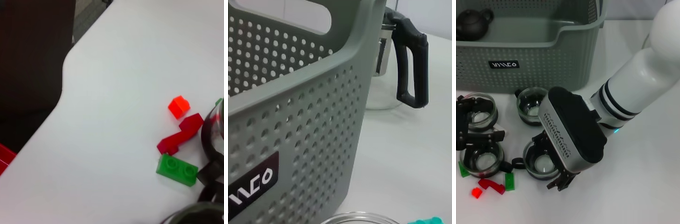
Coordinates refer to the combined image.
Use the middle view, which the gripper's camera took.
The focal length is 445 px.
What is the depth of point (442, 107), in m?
0.626
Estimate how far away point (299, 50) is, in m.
0.410
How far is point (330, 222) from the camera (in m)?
0.352
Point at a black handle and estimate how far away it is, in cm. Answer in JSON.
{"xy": [407, 64], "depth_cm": 56.3}
